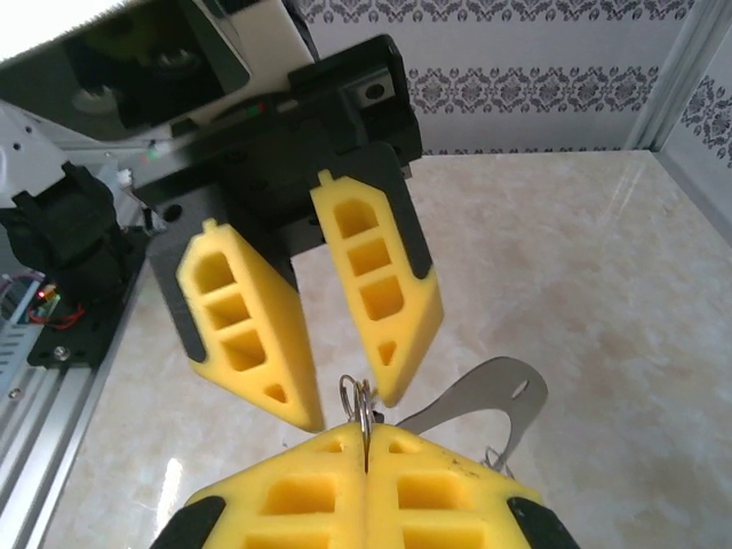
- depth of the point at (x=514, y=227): 57 centimetres
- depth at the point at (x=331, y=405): 41 centimetres
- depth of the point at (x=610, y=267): 52 centimetres
